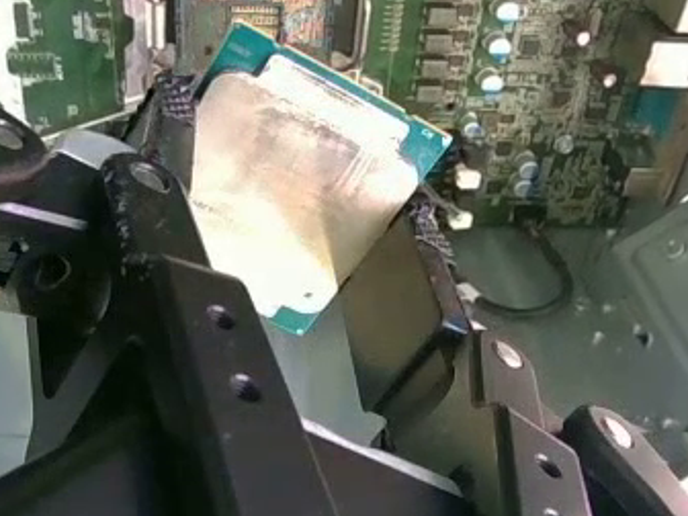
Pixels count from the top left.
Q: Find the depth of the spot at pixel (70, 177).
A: 10.8 centimeters
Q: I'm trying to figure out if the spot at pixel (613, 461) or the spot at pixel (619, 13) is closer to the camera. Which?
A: the spot at pixel (613, 461)
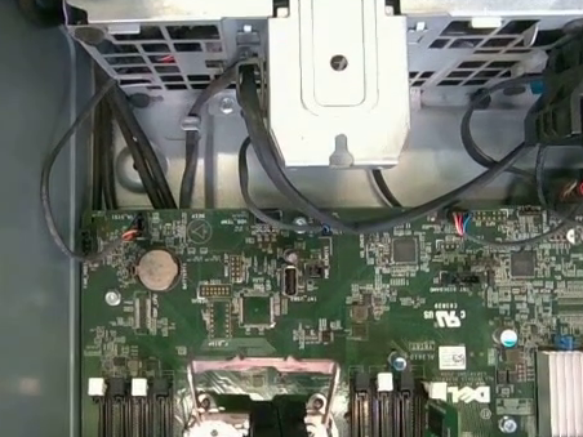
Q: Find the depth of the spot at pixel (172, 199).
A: 26.5 centimeters
